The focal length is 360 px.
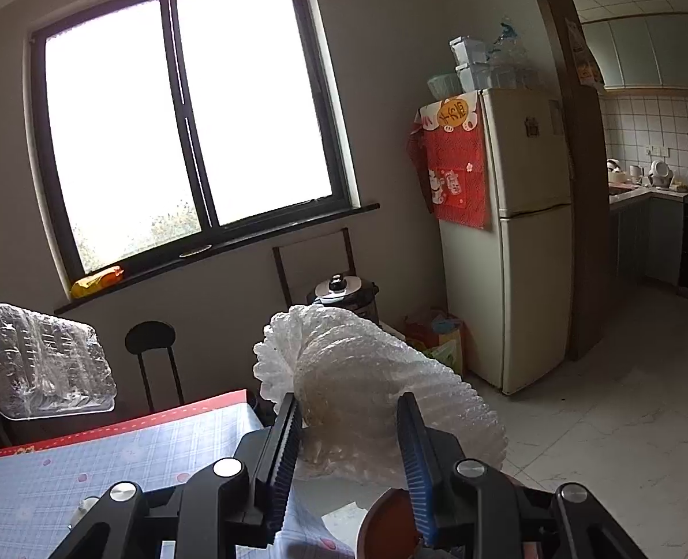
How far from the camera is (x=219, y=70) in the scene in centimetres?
139.6

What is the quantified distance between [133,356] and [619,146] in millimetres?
4084

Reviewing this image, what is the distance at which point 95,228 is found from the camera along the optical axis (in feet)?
4.302

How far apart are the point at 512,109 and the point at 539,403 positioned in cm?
128.7

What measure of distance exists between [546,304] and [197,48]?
2019 mm

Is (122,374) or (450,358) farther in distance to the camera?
(450,358)

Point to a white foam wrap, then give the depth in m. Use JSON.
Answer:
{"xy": [378, 388], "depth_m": 0.107}

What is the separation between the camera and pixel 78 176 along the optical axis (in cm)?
122.4

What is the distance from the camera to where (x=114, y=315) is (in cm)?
129.4

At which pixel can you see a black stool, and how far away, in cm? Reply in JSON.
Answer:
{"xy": [150, 336], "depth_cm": 121.3}

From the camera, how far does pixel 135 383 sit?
4.530ft

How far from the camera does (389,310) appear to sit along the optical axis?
72.53 inches

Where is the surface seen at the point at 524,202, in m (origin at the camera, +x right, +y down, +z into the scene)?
(0.706, -0.315, 1.253)

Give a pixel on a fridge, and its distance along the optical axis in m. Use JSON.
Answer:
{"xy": [511, 285], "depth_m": 1.318}

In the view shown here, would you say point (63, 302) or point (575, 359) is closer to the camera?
point (63, 302)

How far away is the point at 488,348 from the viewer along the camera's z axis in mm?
1553

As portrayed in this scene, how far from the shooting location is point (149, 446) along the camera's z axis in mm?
585

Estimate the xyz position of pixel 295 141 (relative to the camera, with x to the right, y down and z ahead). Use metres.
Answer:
(-0.236, -0.685, 1.649)

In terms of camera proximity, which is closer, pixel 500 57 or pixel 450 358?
pixel 500 57

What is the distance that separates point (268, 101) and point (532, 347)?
67.19 inches

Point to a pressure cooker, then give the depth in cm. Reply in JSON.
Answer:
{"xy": [343, 289], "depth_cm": 135.6}

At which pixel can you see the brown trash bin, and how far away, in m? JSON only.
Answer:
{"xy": [378, 538], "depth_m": 0.401}
